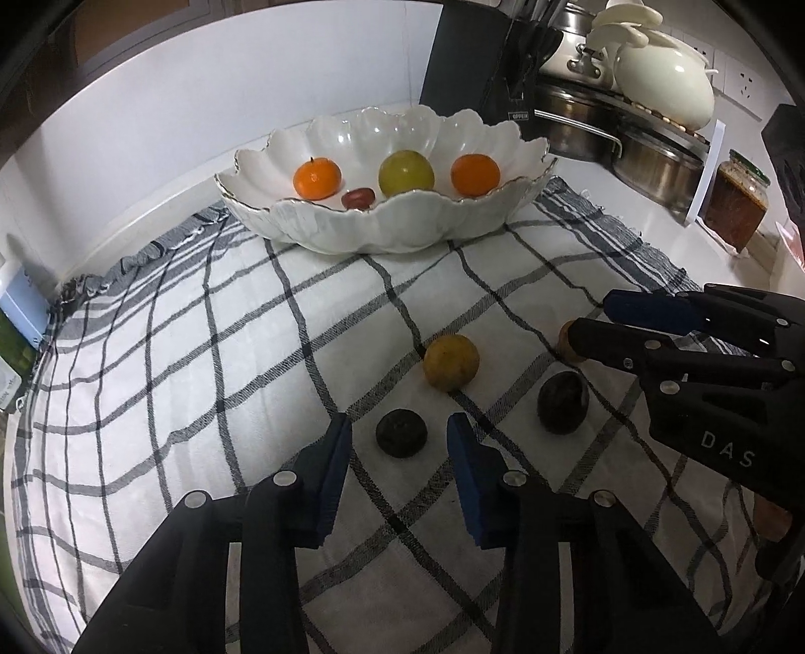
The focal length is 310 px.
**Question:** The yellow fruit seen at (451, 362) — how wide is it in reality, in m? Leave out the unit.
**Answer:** 0.028

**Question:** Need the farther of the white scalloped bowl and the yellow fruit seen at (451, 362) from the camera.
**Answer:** white scalloped bowl

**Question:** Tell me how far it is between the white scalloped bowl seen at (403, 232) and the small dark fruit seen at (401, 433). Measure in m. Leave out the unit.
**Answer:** 0.103

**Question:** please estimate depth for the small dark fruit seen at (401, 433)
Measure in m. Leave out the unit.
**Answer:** 0.126

